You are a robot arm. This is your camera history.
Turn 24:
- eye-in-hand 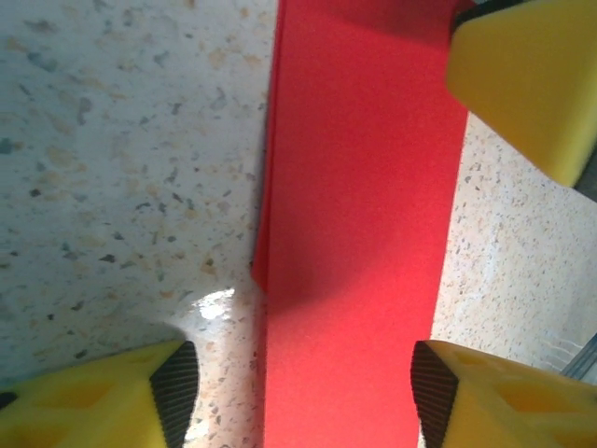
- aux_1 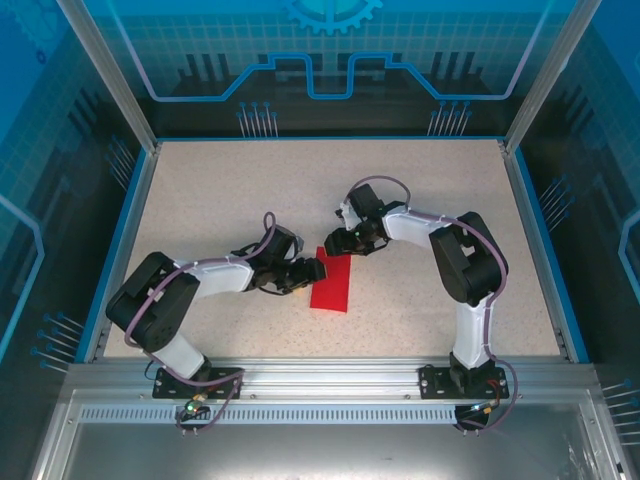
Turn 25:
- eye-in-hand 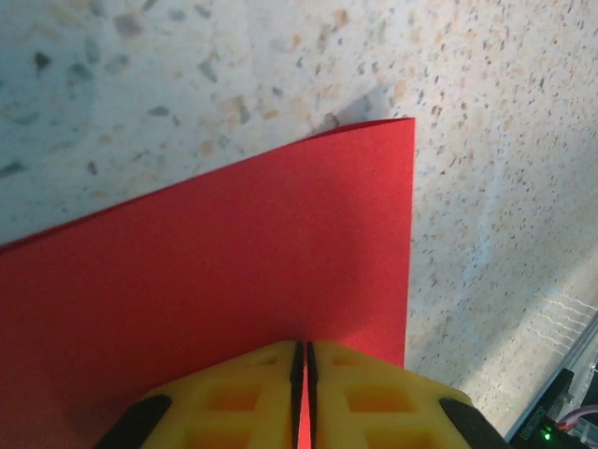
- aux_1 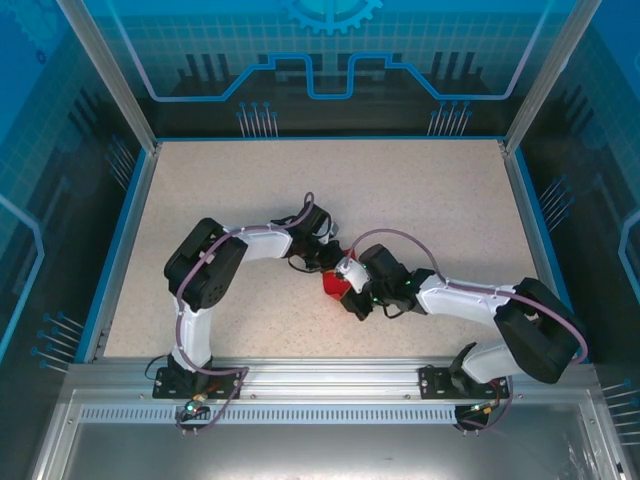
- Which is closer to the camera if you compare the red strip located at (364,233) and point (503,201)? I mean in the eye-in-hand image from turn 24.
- The red strip located at (364,233) sits closer.
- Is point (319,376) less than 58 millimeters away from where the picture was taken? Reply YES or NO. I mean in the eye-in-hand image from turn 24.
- NO
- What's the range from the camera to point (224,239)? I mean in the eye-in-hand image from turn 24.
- It's roughly 91 millimeters from the lens.
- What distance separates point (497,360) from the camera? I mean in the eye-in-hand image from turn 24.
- Roughly 76 millimeters from the viewpoint.
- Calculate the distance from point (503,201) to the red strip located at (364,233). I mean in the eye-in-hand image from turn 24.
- 113 millimeters
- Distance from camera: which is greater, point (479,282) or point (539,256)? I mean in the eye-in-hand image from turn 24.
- Farther: point (539,256)
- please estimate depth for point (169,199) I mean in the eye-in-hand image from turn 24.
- Close to 80 millimeters.
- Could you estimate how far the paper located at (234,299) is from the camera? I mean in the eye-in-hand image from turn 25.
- It's about 72 millimeters away.
